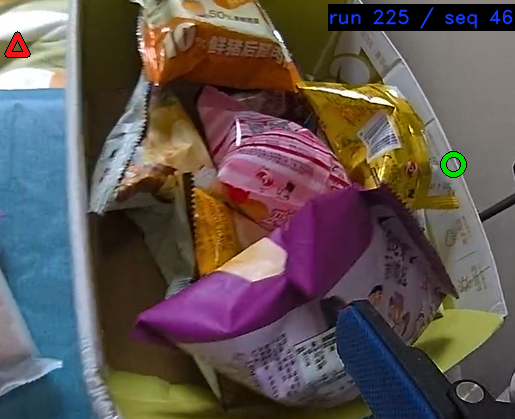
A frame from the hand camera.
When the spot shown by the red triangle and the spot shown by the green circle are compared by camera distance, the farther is the spot shown by the red triangle.
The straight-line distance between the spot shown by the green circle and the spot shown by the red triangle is 567 millimetres.
